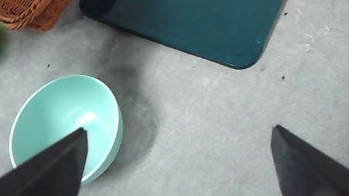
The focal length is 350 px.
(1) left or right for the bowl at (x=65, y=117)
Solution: Left
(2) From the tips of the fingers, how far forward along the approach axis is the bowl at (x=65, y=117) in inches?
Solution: About 10.2 inches
